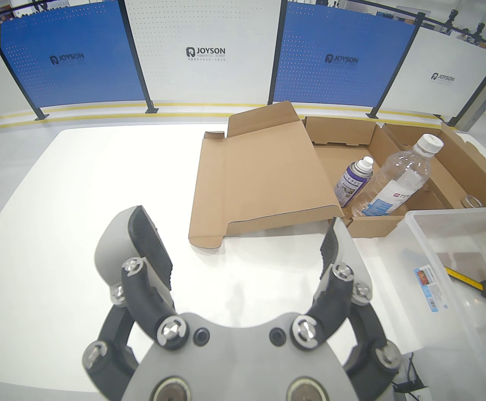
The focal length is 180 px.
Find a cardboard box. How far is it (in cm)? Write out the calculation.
Location: (260, 177)
Edge pixels: (195, 188), (317, 157)
Size in pixels = sqrt((317 - 195)^2 + (188 - 157)^2) = 126 px
Actual size: about 26.6 cm
Distance from the camera = focal length * actual size / size in pixels = 180 * 26.6 / 126 = 38.0 cm
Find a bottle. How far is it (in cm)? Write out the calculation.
Location: (404, 173)
Edge pixels: (382, 165), (414, 192)
Size in pixels = sqrt((414 - 382)^2 + (192 - 165)^2) = 42 px
Actual size: about 6.5 cm
Distance from the camera = focal length * actual size / size in pixels = 180 * 6.5 / 42 = 27.9 cm
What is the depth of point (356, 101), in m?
2.214
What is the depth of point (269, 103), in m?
2.179
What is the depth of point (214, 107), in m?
2.228
